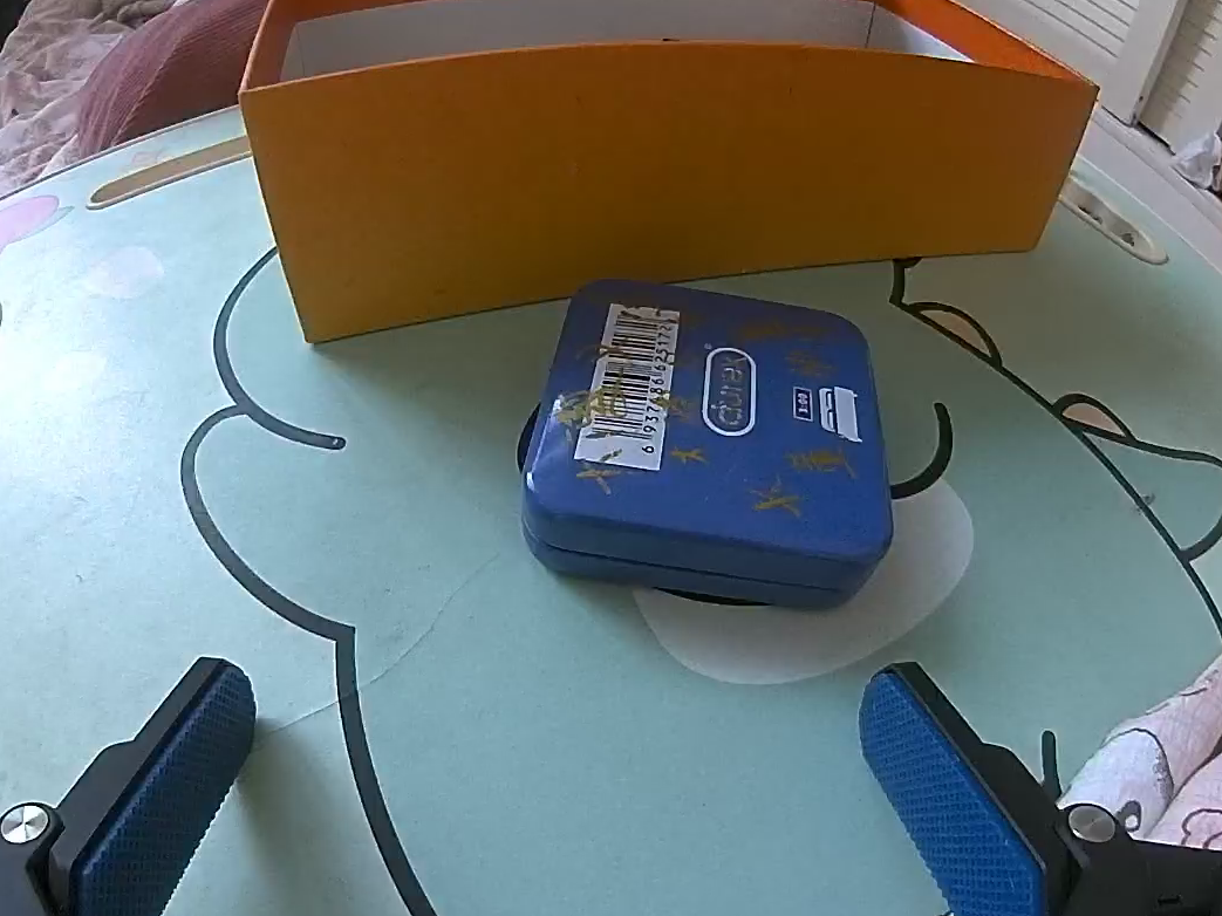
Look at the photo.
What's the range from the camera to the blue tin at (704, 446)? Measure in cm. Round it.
The depth is 12 cm.
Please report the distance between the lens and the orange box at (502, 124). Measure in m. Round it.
It's roughly 0.14 m from the lens.
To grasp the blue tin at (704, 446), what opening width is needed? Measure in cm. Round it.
Probably around 6 cm.
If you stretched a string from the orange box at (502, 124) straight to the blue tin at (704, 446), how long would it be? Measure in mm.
That's roughly 77 mm.
